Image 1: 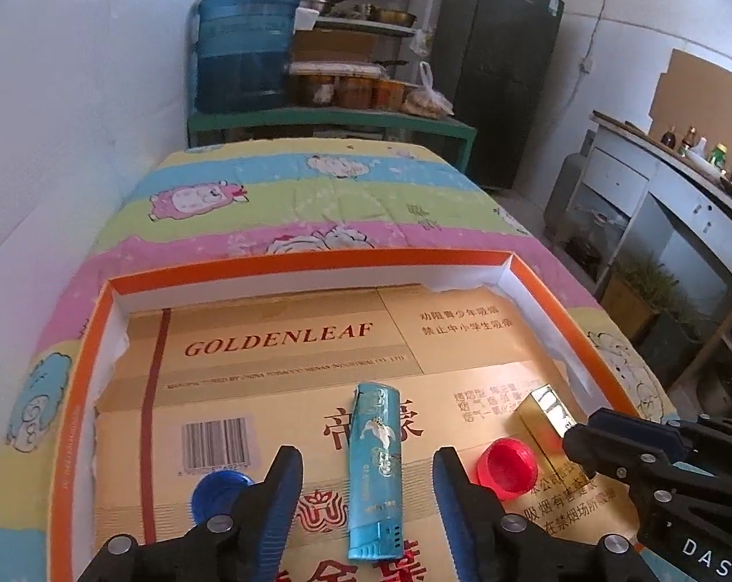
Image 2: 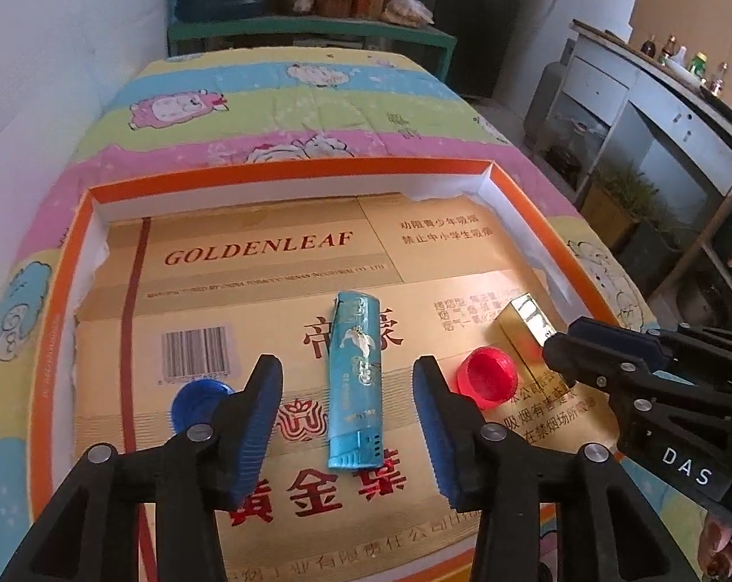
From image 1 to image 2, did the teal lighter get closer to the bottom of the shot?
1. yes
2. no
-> 2
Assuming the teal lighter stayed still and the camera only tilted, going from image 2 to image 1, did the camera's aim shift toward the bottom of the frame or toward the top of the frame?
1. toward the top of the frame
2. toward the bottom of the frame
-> 1
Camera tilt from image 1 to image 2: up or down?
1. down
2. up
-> 1
